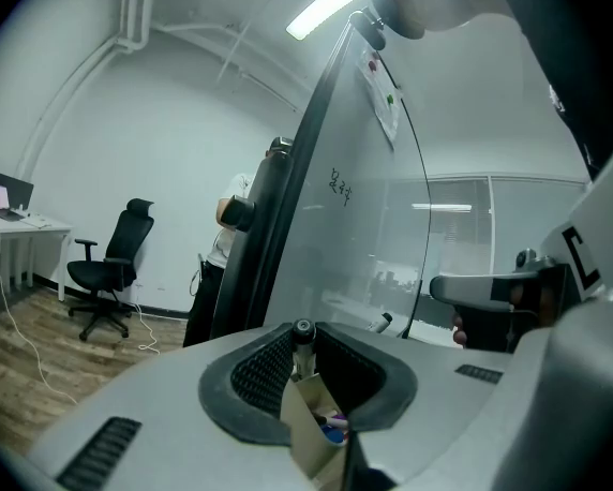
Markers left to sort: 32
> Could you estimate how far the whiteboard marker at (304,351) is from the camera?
9.8 cm.
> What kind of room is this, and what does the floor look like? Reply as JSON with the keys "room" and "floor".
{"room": "office", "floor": "wood planks"}
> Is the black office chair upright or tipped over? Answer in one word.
Upright
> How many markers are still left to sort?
There are 32 markers left to sort.
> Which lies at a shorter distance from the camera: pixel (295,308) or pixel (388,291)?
Pixel (295,308).
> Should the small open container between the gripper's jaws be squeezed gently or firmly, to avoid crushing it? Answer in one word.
Gently
